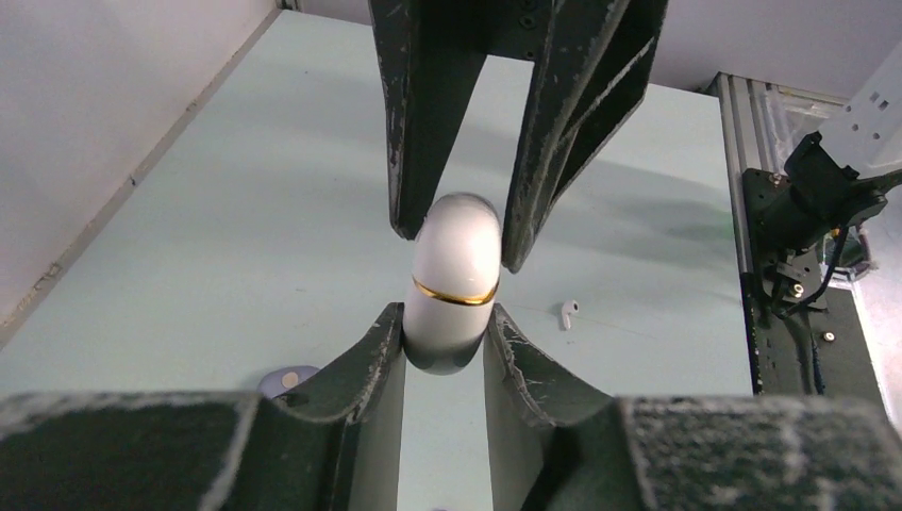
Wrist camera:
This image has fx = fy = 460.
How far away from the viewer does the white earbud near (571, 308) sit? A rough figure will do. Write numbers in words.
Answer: forty-eight centimetres
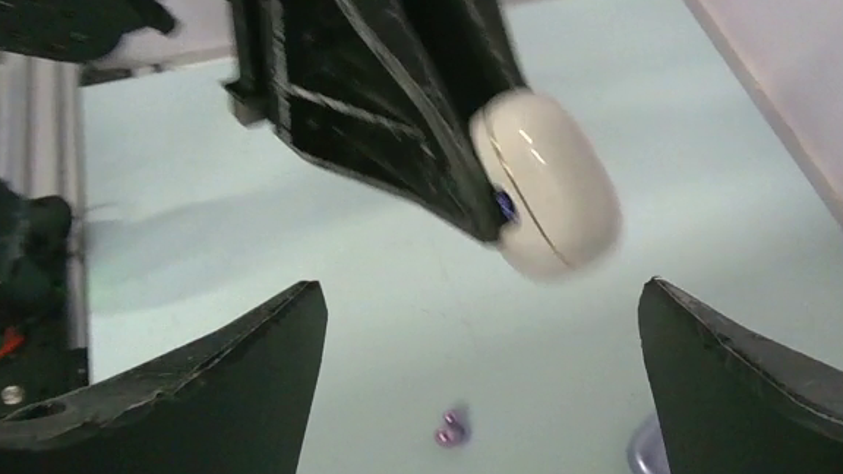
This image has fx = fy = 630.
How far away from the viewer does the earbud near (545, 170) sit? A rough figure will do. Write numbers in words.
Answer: seventeen centimetres
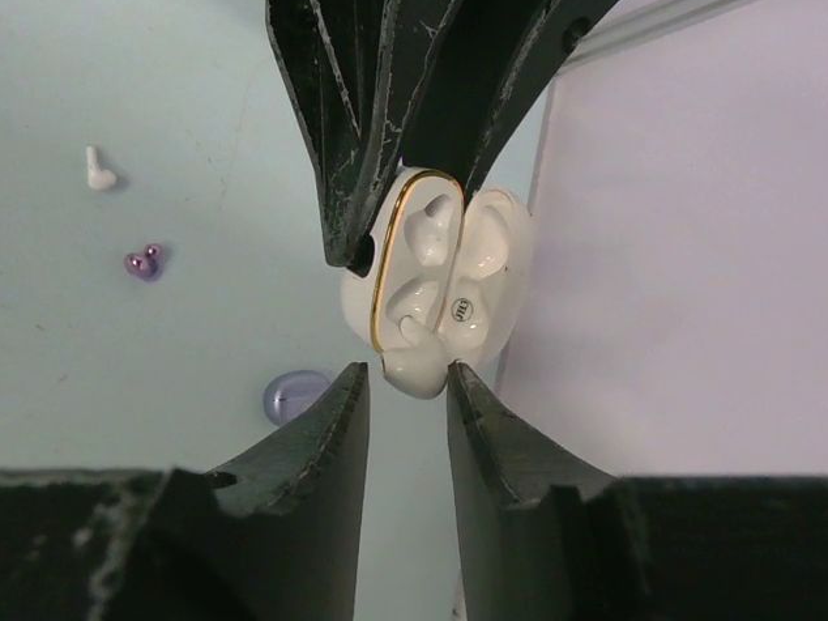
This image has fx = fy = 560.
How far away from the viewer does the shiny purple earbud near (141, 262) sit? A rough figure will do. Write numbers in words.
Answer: forty-one centimetres
